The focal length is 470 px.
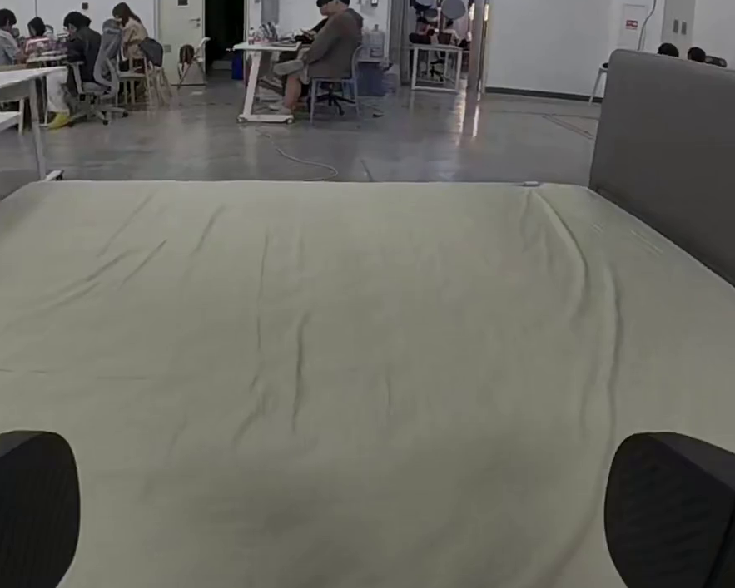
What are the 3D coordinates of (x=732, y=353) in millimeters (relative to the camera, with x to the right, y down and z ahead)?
(709, 151, 759)

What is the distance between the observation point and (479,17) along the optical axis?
21.309ft

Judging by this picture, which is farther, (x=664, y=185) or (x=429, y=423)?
(x=664, y=185)

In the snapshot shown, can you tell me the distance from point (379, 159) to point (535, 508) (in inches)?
131.94

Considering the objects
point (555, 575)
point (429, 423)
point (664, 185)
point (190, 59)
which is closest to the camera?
point (555, 575)

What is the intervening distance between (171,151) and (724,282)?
11.972 ft

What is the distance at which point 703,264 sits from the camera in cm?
108.0

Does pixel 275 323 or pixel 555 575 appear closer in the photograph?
pixel 555 575

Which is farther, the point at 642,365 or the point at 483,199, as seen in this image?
the point at 483,199

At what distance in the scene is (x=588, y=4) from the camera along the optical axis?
646.2cm

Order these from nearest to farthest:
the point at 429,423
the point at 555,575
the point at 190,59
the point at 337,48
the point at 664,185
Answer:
the point at 555,575, the point at 429,423, the point at 664,185, the point at 337,48, the point at 190,59

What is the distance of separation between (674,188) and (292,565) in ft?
4.31

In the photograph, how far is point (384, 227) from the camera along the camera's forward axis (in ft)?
3.87

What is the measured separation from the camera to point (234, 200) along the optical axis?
1.26 m

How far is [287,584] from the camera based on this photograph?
434 mm

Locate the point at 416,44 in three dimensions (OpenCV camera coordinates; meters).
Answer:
(0.813, -3.826, 6.600)

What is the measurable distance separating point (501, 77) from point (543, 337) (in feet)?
24.39

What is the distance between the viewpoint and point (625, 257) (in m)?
1.10

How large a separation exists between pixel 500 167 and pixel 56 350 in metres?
3.57

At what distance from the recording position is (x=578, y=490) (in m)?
0.55

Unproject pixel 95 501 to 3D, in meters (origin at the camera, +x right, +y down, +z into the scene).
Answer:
(-0.309, 0.260, 0.471)

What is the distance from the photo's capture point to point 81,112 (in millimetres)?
3979

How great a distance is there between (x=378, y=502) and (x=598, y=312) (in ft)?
1.98
